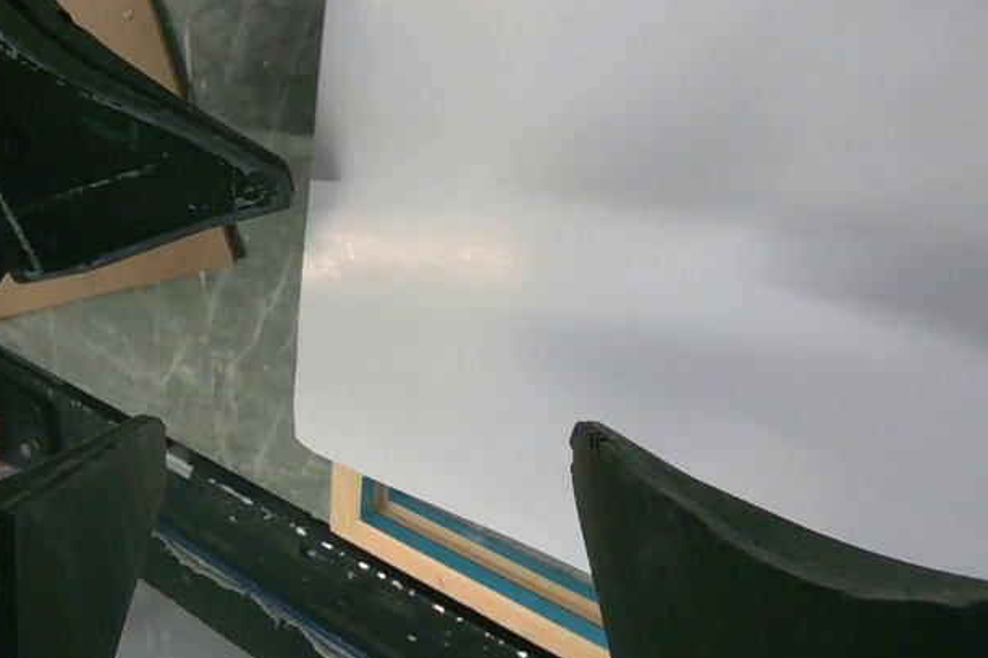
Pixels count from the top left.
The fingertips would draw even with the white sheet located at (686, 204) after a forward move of 7.5 centimeters.
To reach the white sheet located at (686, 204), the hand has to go right.
